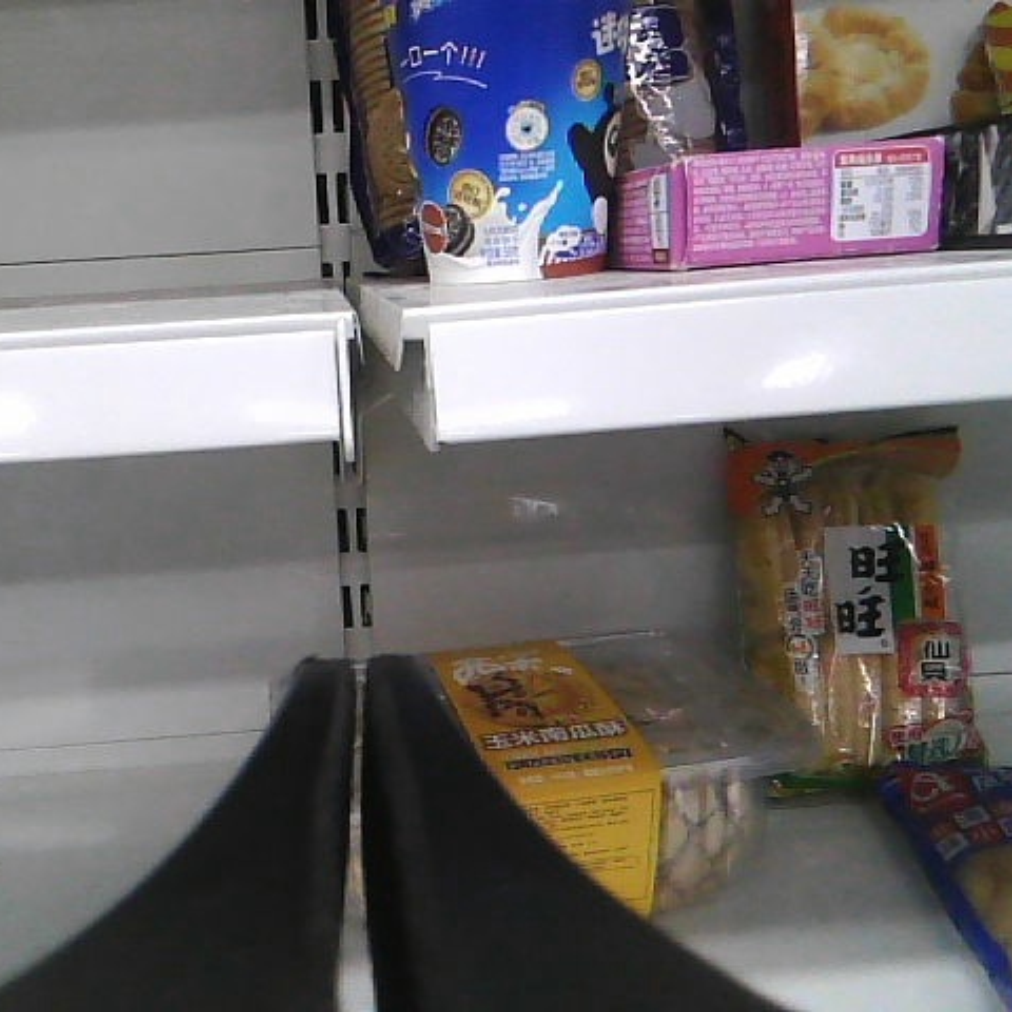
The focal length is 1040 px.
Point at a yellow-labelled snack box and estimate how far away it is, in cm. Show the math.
Position in the image: (635, 743)
Edges: (504, 645), (755, 841)
Size in the image = √((755 − 504)² + (841 − 645)²) = 318 px
Real size ≈ 15.1 cm
Depth = focal length × real size ÷ size in the image = 1040 × 15.1 ÷ 318 = 49.4 cm
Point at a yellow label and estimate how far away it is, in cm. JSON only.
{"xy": [547, 728], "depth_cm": 46.8}
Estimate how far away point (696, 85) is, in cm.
49.3
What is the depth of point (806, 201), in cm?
32.2
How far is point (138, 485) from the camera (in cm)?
61.9
